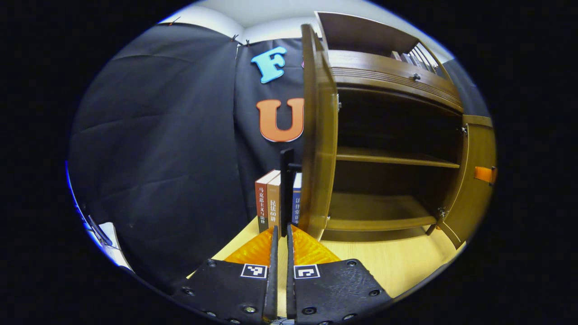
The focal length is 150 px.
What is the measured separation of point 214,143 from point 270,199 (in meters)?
0.49

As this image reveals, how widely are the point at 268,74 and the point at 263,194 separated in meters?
0.84

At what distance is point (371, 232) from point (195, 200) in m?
0.83

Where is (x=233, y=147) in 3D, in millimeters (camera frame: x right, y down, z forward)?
(-318, -113, 795)

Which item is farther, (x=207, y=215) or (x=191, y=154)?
(x=207, y=215)

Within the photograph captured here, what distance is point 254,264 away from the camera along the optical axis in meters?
0.07

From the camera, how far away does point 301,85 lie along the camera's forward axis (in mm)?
761

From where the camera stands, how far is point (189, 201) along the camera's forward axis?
1.929 feet

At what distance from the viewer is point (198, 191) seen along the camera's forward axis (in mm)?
630

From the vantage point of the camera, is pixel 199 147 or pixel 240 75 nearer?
pixel 199 147

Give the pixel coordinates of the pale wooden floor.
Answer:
[388, 266]

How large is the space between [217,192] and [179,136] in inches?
15.92

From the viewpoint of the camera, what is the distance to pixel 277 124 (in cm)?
83.8

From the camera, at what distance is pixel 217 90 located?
625 millimetres

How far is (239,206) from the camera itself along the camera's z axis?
0.88 meters

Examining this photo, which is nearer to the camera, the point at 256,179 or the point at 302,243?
the point at 302,243

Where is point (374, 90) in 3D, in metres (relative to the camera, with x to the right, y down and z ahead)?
(0.222, -0.217, 0.279)

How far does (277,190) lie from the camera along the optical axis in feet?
1.38
